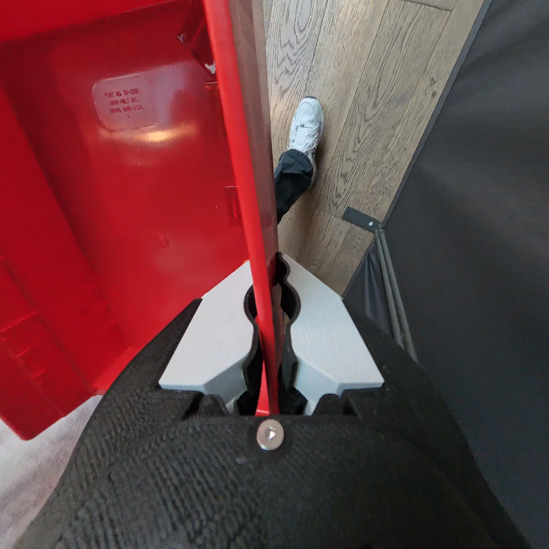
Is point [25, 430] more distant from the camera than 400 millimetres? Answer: no
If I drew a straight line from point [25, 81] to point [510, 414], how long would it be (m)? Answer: approx. 0.461 metres
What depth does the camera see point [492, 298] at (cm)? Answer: approx. 27.4 centimetres
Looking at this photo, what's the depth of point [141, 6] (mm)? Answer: approx. 129 millimetres
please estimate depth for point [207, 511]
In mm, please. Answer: approx. 40 millimetres
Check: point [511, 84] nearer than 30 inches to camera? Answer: yes
